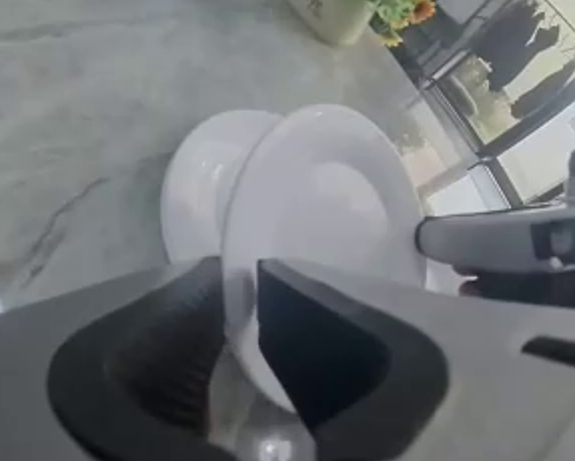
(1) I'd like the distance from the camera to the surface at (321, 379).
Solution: Somewhere near 3.8 in.
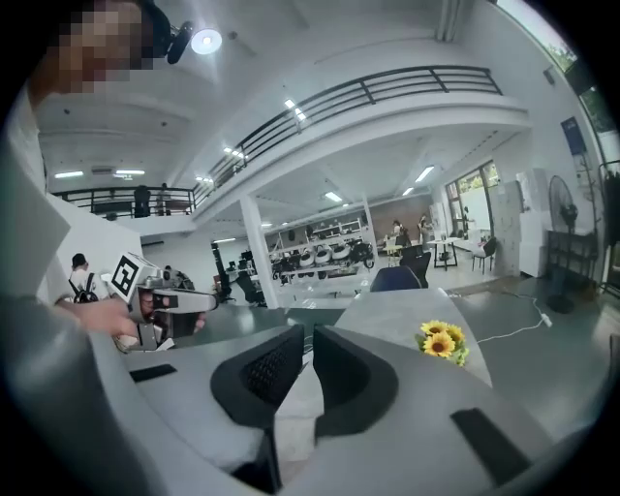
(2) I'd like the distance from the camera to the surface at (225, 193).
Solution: Somewhere near 104.9 in.
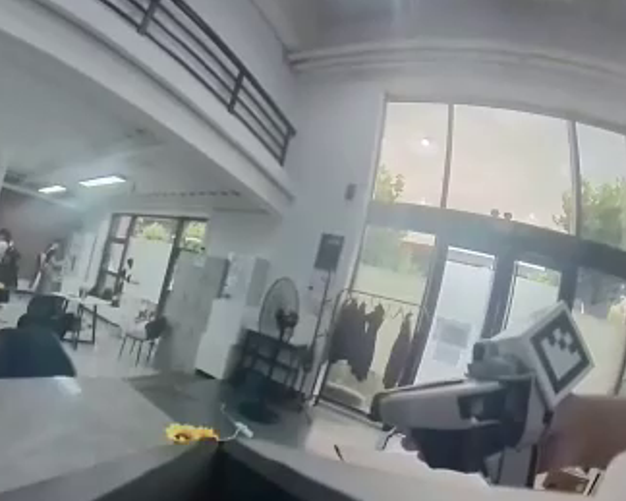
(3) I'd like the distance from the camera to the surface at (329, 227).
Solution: Somewhere near 156.8 in.
